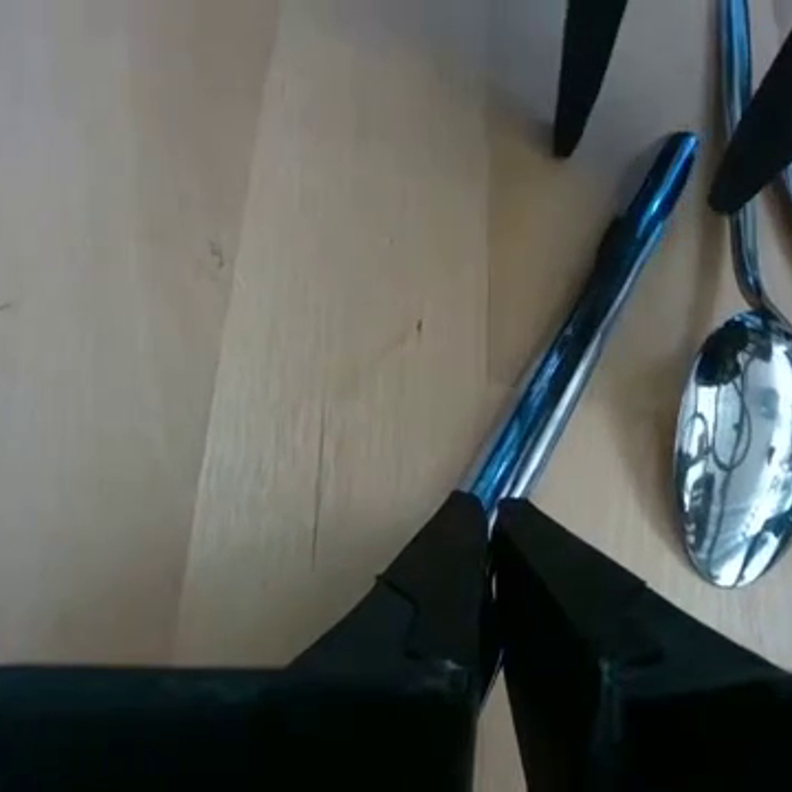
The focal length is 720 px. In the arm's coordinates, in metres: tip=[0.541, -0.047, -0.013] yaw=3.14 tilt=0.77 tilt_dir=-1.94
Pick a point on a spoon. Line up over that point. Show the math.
Spoon: at (753, 416)
Going straight down, the gripper lands at: (452, 531)
Gap right in the picture ≈ 0.051 m
Gap up in the picture ≈ 0.020 m
Picture right, in the arm's axes = (cos(yaw), sin(yaw)) = (cos(3.14), sin(3.14)) = (-1.000, 0.002)
Picture up, in the arm's axes = (-sin(yaw), cos(yaw)) = (-0.002, -1.000)
Move = gap right · picture right + gap up · picture up = 0.051 · (-1.000, 0.002) + 0.020 · (-0.002, -1.000) = (-0.051, -0.020) m
New position = tip + move = (0.541, -0.047) + (-0.051, -0.020) = (0.490, -0.067) m
Length of the move = √((-0.051)² + (-0.020)²) = 0.055 m
Lined up to begin with (within 0.02 m)? 0.055 ≥ 0.02, so no
